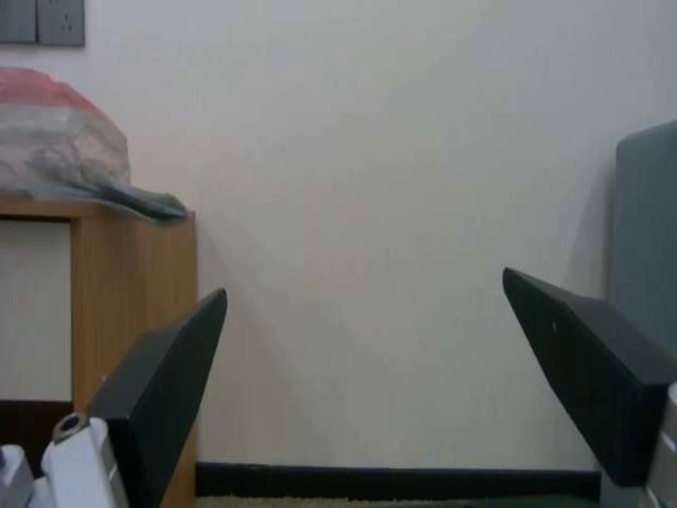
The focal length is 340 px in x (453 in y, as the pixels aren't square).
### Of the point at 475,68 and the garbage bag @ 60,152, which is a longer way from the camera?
point at 475,68

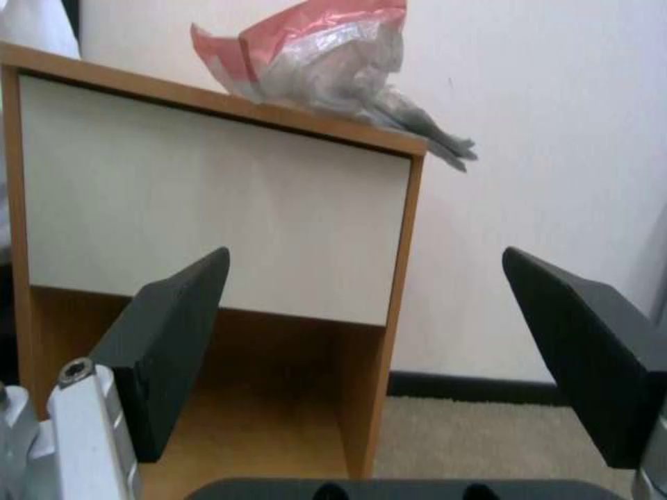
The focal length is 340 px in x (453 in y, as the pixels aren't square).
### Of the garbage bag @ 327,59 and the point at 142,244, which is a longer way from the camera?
point at 142,244

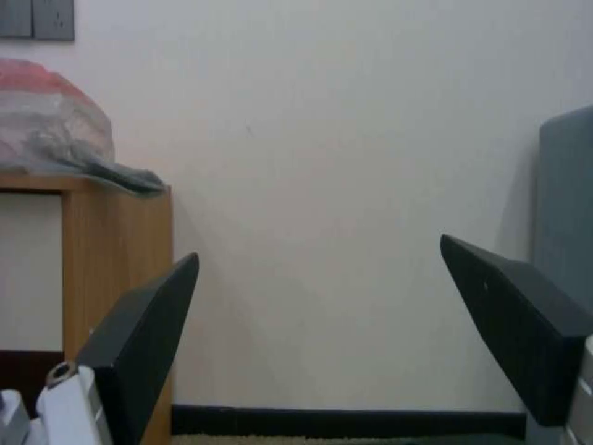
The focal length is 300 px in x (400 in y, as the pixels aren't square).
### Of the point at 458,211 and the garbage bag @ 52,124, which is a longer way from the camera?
point at 458,211

